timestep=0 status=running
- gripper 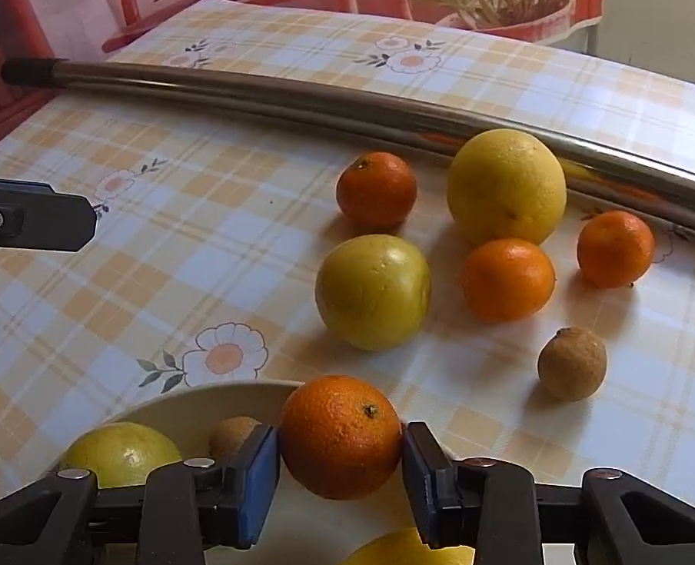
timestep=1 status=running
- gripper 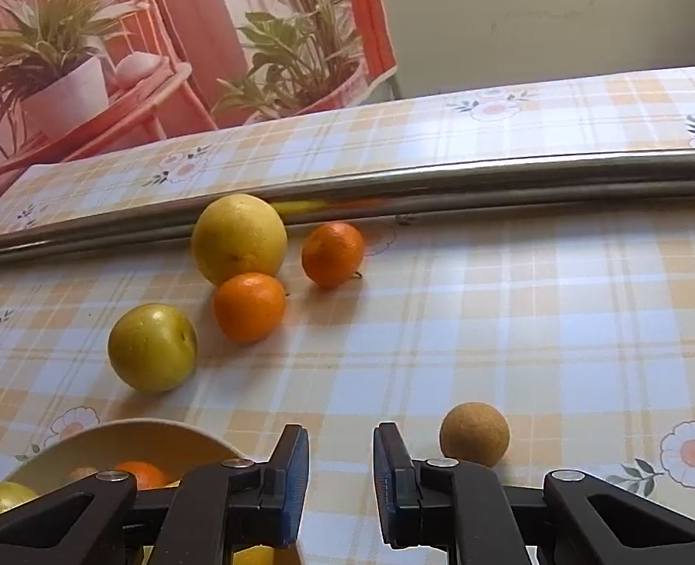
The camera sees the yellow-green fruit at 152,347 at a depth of twenty-eight centimetres.
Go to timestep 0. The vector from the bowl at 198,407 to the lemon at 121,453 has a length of four centimetres.
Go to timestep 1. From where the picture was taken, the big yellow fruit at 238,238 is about thirty-one centimetres away.
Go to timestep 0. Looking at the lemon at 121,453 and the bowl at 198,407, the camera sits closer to the lemon.
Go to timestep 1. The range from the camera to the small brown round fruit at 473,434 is twenty-one centimetres.
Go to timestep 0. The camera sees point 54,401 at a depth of twenty-five centimetres.
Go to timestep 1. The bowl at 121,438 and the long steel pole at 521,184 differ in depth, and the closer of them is the bowl.
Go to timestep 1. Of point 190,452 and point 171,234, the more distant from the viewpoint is point 171,234.
